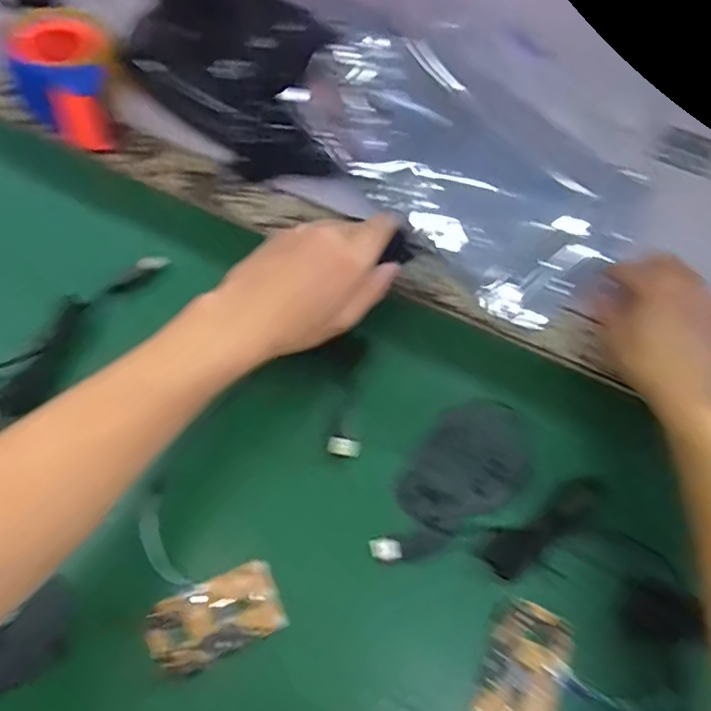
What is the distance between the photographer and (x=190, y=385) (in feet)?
1.162

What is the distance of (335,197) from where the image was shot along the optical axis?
0.552 m

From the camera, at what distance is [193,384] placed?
0.356 metres

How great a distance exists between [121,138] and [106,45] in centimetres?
11.4

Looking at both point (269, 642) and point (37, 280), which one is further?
point (37, 280)

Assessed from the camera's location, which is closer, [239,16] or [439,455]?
[439,455]

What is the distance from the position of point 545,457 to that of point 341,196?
11.35 inches

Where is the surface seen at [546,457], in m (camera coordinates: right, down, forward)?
(0.145, 0.077, 0.457)

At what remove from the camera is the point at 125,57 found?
608 millimetres

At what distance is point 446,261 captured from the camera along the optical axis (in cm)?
52.6

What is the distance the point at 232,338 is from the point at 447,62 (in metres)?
0.333

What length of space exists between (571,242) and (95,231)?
48.0 centimetres

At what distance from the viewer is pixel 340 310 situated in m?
0.412

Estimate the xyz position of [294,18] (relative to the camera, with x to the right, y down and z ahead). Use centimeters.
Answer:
(-6.0, -33.4, 59.9)

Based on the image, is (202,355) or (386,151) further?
(386,151)

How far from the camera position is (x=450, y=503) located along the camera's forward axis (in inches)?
17.12

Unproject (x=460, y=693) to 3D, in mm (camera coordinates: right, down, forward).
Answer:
(72, 232, 414)

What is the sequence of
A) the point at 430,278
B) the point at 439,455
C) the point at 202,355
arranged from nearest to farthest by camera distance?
the point at 202,355, the point at 439,455, the point at 430,278

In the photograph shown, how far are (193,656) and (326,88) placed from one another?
0.462 meters

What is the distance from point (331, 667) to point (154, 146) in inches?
19.07

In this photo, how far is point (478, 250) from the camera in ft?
1.716

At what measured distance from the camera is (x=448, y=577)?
440mm

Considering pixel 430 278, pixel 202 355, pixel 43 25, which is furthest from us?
pixel 43 25
